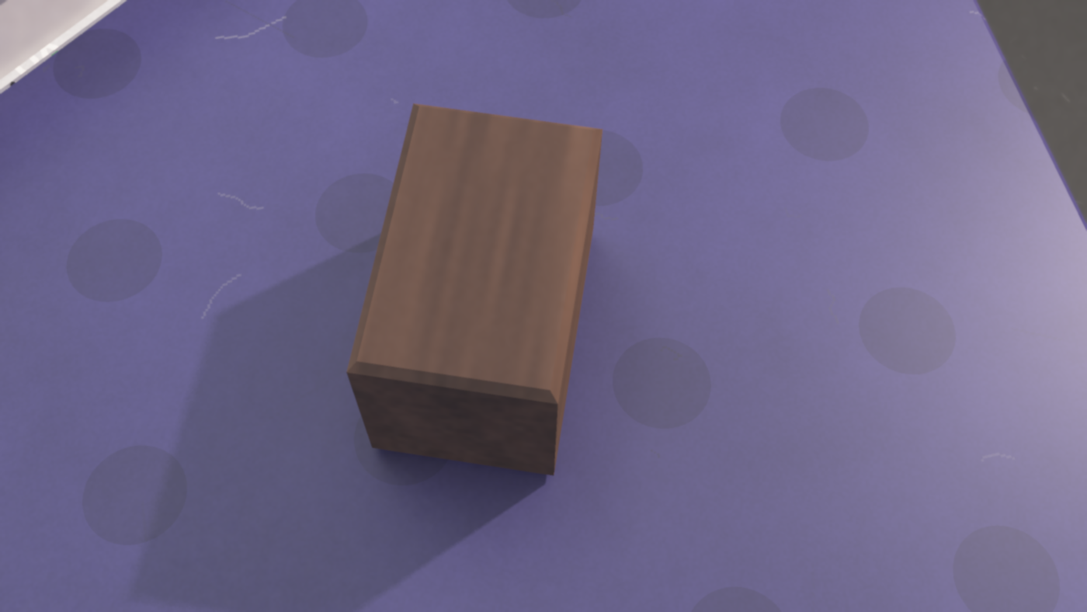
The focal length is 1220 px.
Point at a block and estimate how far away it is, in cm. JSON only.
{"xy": [477, 289], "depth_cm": 19.4}
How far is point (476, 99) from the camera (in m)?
0.256
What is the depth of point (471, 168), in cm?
20.4
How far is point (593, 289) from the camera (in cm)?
23.6
